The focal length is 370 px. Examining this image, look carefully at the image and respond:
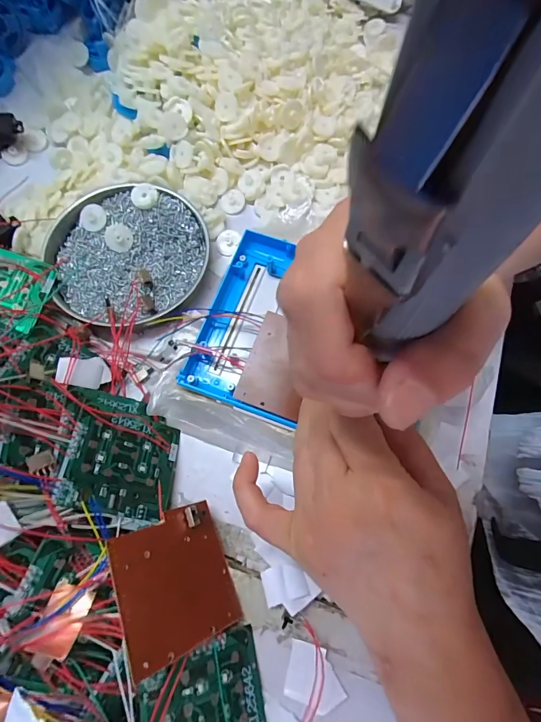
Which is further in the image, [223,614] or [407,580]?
[223,614]

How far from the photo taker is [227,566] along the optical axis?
0.246m

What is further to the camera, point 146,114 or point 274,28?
point 274,28

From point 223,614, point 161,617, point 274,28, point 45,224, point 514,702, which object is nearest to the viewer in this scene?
point 514,702

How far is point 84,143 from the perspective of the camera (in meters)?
0.366

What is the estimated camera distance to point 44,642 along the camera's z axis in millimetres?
184

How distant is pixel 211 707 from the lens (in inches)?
8.26

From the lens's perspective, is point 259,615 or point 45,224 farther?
point 45,224

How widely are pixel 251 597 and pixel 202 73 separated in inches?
17.43

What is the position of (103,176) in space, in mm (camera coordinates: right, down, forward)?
(-155, -171, 349)

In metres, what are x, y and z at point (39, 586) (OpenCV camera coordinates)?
(-0.124, 0.121, 0.201)

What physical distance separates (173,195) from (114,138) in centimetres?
9.2

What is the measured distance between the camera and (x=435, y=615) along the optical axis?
16.9 centimetres

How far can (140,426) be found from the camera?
26.9cm

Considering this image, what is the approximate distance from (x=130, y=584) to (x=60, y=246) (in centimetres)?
27.7

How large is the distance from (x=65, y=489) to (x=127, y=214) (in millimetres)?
234

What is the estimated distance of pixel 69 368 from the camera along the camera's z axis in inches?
10.51

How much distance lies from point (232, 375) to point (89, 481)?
4.47 inches

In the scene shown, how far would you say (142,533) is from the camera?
8.69 inches

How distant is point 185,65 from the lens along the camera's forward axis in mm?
352

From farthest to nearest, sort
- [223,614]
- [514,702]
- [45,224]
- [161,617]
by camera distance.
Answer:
[45,224] > [223,614] > [161,617] > [514,702]

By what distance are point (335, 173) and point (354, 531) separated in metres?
0.316

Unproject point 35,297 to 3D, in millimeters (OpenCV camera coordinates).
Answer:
(-182, -49, 291)
